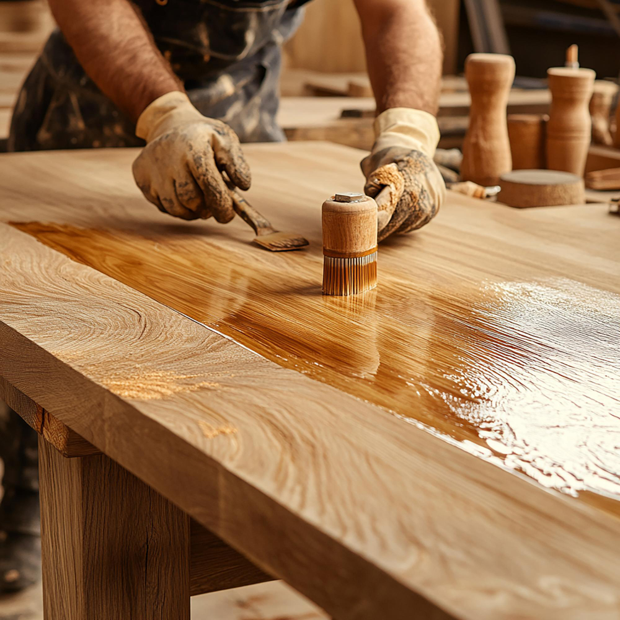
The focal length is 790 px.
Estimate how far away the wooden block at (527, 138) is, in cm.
218.0
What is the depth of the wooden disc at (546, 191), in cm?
176.4
